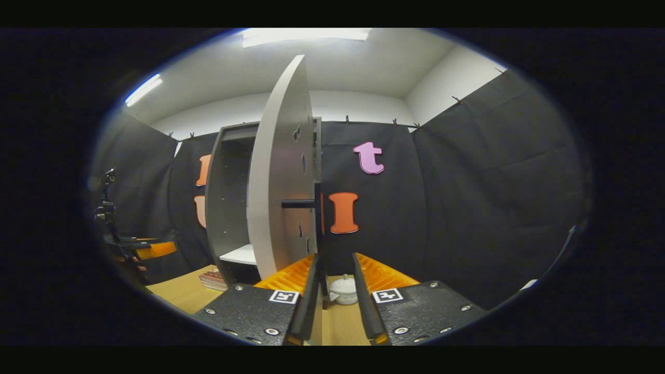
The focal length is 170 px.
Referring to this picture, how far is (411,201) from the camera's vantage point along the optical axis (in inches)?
41.67

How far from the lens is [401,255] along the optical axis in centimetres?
97.9

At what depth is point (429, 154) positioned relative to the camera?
3.395ft

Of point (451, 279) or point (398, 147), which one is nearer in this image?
point (451, 279)

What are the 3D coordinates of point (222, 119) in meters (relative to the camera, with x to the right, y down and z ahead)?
(-1.425, -1.055, 1.565)

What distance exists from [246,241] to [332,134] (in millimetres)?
1011

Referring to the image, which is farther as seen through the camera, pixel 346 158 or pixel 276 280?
pixel 346 158

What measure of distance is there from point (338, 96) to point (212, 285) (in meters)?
2.698

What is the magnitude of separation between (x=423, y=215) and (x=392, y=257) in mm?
401

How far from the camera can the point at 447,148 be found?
2.897ft

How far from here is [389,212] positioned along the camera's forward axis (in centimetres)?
104.9

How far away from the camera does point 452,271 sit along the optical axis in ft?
2.357

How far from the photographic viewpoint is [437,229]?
35.75 inches

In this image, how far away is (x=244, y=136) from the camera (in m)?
0.605

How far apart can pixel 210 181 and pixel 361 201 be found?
876mm

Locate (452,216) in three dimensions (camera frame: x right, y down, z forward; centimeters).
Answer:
(74.3, 17.6, 82.3)

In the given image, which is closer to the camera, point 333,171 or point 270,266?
point 270,266

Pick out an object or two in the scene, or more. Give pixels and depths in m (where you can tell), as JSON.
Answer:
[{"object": "door", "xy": [280, 182]}, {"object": "small white lidded pot", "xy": [344, 289], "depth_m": 0.641}]
